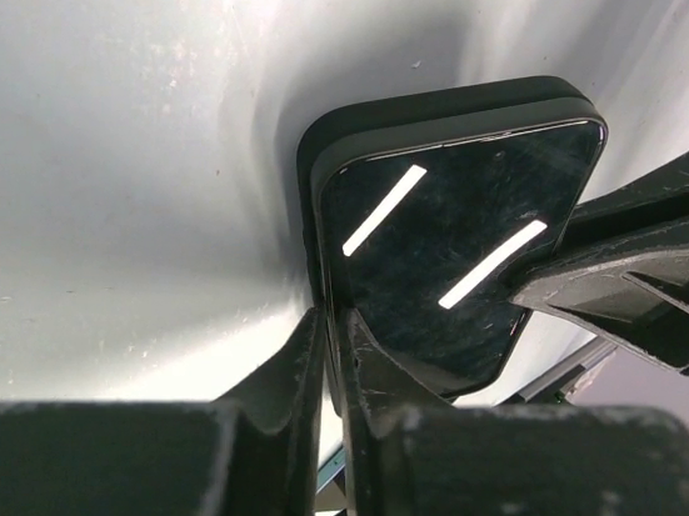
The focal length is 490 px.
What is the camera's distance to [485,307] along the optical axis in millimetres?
171

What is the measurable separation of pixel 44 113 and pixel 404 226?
84 millimetres

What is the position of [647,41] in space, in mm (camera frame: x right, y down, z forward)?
(131, -94, 213)

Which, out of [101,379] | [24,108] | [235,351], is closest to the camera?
[24,108]

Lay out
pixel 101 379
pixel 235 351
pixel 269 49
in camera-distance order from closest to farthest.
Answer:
1. pixel 269 49
2. pixel 101 379
3. pixel 235 351

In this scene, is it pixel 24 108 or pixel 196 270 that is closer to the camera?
pixel 24 108

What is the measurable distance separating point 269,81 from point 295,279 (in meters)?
0.063

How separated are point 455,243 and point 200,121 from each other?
78 mm

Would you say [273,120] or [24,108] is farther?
[273,120]

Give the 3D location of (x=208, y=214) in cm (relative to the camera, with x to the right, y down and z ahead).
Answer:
(-3.2, -1.0, 11.3)

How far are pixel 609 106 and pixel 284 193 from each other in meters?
0.180

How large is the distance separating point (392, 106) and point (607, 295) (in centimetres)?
10.1

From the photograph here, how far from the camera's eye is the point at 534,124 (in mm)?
116

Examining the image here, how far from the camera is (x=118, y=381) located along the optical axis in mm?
125

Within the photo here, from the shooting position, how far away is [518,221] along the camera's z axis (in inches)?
5.55

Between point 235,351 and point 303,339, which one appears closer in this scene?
point 303,339

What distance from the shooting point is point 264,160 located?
115 mm

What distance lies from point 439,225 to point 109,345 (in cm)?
8.9

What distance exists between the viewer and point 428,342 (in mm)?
176

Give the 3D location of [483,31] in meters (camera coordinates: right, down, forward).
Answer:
(0.040, -0.064, 0.139)

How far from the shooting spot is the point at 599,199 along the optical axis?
0.549ft

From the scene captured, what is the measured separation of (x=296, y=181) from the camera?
12.6 centimetres

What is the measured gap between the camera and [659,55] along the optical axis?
23.1 centimetres
